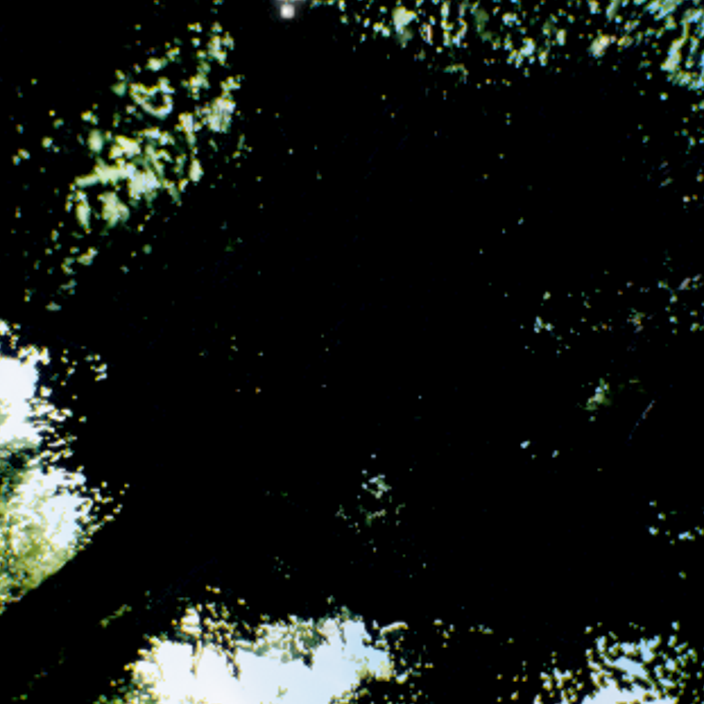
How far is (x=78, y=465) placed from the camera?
1997cm

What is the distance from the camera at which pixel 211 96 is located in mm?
13970

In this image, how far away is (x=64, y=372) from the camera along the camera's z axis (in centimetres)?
2098

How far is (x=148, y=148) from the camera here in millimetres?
12673

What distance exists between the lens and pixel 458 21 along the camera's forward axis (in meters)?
17.2
